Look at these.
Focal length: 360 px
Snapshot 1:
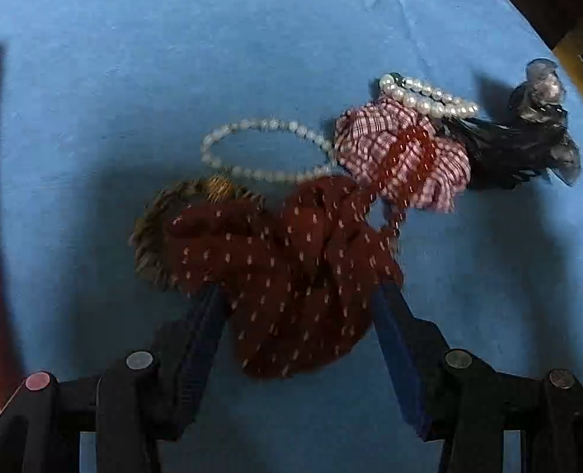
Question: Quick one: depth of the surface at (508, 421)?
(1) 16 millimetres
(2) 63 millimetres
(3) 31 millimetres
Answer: (2) 63 millimetres

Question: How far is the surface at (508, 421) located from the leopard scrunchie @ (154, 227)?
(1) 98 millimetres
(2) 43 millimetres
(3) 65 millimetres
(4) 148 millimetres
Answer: (4) 148 millimetres

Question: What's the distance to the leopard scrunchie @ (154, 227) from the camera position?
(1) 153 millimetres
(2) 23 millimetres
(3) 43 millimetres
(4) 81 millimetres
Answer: (1) 153 millimetres

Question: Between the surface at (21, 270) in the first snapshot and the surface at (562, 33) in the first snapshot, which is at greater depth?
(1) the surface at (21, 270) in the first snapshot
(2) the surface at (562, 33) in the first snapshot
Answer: (2) the surface at (562, 33) in the first snapshot

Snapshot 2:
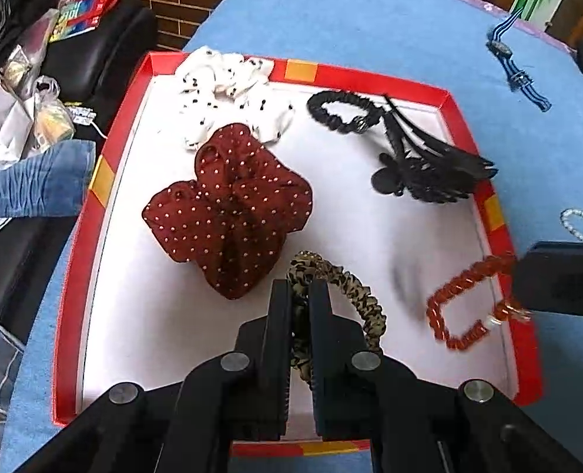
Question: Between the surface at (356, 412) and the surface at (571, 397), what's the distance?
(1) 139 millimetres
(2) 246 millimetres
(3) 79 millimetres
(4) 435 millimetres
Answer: (2) 246 millimetres

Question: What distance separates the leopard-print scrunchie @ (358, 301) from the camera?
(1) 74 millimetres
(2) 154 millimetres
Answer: (2) 154 millimetres

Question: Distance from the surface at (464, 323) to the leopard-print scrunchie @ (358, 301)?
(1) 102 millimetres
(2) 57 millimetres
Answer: (1) 102 millimetres

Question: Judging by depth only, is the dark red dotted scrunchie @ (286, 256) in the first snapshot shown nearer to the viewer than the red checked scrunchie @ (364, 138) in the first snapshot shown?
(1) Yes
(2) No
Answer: (1) Yes

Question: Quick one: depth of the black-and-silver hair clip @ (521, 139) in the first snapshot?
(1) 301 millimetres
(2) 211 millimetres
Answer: (2) 211 millimetres

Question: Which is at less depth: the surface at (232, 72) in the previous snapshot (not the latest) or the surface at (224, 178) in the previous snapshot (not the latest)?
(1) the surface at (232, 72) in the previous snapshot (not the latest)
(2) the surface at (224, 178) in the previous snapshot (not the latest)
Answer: (2) the surface at (224, 178) in the previous snapshot (not the latest)

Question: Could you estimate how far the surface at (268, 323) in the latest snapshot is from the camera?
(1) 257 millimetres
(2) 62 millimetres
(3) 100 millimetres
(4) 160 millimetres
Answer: (3) 100 millimetres

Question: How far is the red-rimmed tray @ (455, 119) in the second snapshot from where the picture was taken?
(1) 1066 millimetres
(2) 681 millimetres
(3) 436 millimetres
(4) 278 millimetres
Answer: (4) 278 millimetres

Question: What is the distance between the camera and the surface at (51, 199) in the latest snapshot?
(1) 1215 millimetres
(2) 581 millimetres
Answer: (2) 581 millimetres

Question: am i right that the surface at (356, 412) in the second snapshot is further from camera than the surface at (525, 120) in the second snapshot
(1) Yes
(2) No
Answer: (2) No

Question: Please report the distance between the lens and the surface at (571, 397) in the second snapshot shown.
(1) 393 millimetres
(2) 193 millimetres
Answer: (2) 193 millimetres

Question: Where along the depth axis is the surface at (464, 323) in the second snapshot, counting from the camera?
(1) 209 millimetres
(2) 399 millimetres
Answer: (1) 209 millimetres

